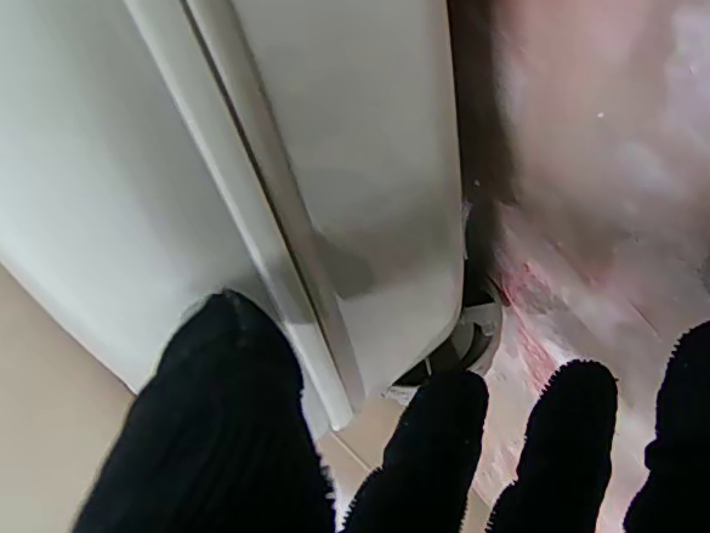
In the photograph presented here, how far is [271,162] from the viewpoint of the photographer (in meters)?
0.115

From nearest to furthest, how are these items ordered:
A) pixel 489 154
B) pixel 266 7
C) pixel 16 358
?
pixel 266 7 < pixel 489 154 < pixel 16 358

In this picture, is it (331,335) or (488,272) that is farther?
(488,272)

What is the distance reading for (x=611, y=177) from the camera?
0.147 m

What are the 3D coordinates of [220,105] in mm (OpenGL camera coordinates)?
(-20, 24, -106)

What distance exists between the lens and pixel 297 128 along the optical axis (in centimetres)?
11.4

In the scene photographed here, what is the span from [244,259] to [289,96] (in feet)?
0.098

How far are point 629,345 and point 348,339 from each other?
0.080 meters

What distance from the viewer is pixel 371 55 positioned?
116mm

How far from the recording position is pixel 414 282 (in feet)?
0.502

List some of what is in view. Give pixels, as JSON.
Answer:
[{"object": "suitcase", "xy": [130, 128]}]

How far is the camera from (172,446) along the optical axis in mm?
70

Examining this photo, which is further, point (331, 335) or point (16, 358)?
point (16, 358)

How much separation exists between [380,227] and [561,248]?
0.215 ft

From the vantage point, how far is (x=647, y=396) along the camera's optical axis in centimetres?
17.8

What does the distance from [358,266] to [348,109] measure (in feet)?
0.110

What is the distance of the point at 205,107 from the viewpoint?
0.106 metres

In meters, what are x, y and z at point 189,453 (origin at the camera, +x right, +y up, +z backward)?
(-0.017, -0.019, -0.069)
